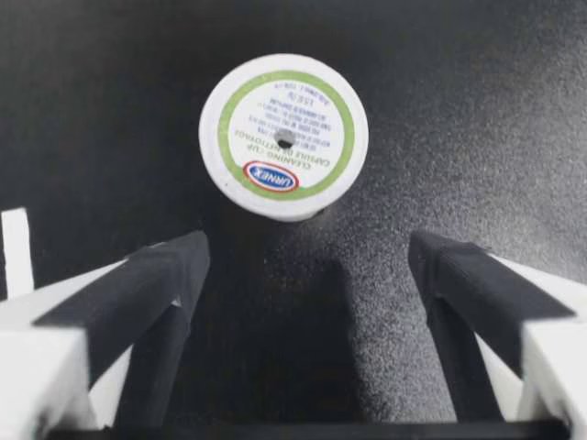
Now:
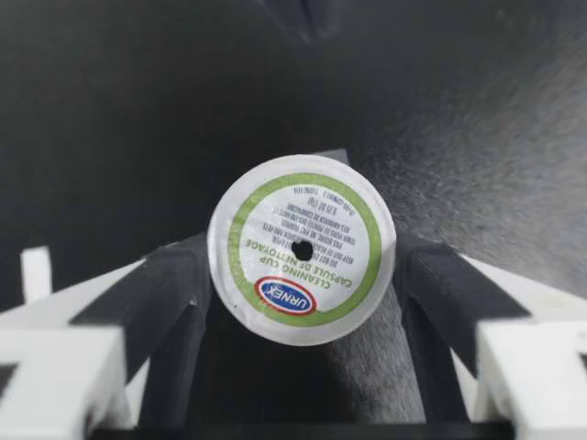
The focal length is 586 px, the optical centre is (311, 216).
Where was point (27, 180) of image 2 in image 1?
[5, 141]
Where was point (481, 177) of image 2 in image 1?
[457, 127]
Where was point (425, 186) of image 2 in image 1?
[401, 138]
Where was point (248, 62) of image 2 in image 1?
[221, 20]
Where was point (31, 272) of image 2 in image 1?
[10, 232]
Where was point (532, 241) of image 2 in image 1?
[509, 189]
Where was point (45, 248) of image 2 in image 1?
[23, 212]
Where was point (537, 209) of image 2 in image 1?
[514, 157]
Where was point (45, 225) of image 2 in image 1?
[23, 185]
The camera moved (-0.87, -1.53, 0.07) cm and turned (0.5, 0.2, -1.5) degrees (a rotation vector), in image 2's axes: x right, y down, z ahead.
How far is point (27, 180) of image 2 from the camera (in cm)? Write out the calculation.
Same point in image 1: (5, 141)
Lens distortion: small
Corrected for the turn = (5, 141) rotated by (-0.5, -0.2, 1.5) degrees = (5, 138)
Shift in y = 138 − 180 = -42 px
Pixels from centre = 138 − 216 = -78 px
Depth = (focal length × move down − pixels from centre × move ahead) ÷ shift = (586 × (-1.53) − (-78) × 0.07) ÷ (-42) = (-896.58 − (-5.46)) ÷ (-42) = -891.12 ÷ (-42) = 21.2 cm
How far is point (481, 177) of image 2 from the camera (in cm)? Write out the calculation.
Same point in image 1: (457, 127)
Lens distortion: small
Corrected for the turn = (457, 127) rotated by (-0.5, -0.2, 1.5) degrees = (457, 136)
Shift in y = 136 − 177 = -41 px
Pixels from centre = 136 − 216 = -80 px
Depth = (focal length × move down − pixels from centre × move ahead) ÷ shift = (586 × (-1.53) − (-80) × 0.07) ÷ (-41) = (-896.58 − (-5.6)) ÷ (-41) = -890.98 ÷ (-41) = 21.7 cm
